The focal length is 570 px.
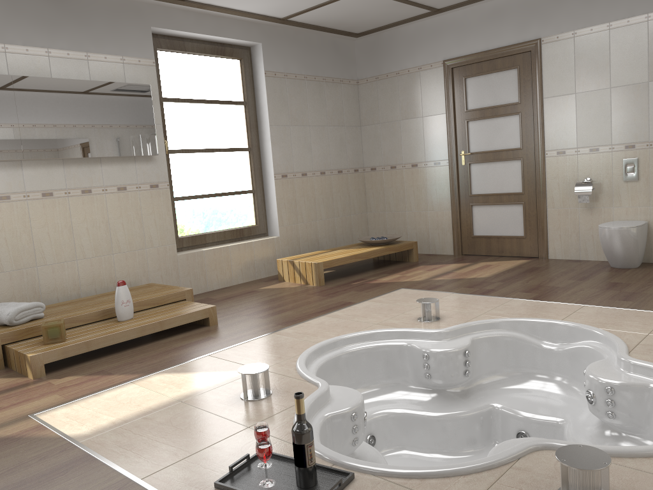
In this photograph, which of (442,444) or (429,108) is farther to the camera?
(429,108)

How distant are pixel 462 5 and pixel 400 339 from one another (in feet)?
12.4

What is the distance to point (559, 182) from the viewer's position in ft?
18.0

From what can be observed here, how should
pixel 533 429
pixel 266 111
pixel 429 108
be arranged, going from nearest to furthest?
pixel 533 429 < pixel 266 111 < pixel 429 108

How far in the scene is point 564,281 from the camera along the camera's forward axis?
4.59m

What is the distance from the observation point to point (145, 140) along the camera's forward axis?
4.81m

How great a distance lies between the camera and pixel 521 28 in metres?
5.51

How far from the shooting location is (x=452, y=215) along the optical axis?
6.30 metres

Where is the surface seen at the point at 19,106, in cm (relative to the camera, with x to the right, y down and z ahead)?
(-222, -100, 408)

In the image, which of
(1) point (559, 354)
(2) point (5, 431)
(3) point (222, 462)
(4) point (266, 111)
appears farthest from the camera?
(4) point (266, 111)

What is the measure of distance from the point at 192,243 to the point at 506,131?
336cm

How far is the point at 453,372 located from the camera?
130 inches

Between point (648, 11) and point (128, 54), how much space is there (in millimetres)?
4399

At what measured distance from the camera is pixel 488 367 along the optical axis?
352cm

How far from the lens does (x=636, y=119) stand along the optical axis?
195 inches

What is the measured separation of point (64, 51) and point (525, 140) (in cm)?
424

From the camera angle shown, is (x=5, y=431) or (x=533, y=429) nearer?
(x=5, y=431)

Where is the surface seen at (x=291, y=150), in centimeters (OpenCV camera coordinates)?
(-38, -103, 617)

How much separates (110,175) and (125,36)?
3.89ft

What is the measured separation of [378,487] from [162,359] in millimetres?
1935

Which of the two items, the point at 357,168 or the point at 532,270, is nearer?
the point at 532,270

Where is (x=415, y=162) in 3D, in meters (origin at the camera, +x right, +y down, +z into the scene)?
(1.03, -0.96, 6.55)

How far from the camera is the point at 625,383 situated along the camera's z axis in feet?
8.54
